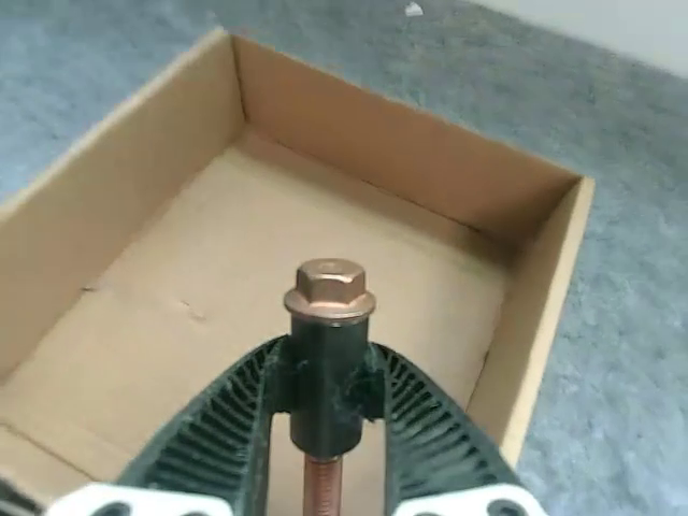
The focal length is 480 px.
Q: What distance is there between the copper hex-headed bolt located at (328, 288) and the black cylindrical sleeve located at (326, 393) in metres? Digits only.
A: 0.025
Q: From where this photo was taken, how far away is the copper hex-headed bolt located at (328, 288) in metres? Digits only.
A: 0.106
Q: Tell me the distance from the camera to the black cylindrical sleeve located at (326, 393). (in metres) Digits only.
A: 0.110
